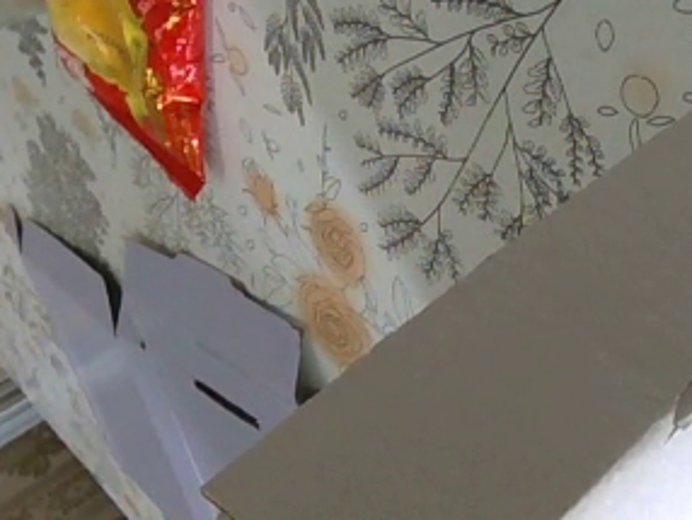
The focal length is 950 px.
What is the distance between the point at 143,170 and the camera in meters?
0.404

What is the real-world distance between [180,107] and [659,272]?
0.755 feet

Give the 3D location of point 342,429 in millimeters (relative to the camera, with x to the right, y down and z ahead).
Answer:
(0, 18, 102)

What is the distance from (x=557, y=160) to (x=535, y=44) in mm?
27

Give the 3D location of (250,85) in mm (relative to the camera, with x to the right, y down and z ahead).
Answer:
(-30, -54, 305)

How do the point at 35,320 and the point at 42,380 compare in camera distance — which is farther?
the point at 42,380

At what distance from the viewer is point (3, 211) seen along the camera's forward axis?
0.604m

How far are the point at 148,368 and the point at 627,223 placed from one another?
1.282 ft

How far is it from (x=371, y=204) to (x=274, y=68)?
0.050 m

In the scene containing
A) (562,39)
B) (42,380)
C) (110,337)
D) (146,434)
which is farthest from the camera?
(42,380)

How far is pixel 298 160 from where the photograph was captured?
12.01 inches

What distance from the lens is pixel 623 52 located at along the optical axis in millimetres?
189

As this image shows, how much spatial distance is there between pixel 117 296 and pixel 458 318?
16.52 inches

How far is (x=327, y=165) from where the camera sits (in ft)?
0.958

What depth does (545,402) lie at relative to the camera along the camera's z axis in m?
0.104

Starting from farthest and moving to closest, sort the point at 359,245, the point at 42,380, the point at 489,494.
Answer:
the point at 42,380, the point at 359,245, the point at 489,494

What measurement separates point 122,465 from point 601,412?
2.070ft

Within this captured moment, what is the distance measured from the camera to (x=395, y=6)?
9.20 inches

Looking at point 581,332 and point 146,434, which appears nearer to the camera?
point 581,332

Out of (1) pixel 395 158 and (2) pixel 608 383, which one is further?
(1) pixel 395 158

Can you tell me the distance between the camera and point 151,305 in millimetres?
439

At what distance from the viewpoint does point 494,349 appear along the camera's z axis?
110 millimetres

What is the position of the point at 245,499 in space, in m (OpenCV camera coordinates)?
(-0.010, 0.025, 0.096)
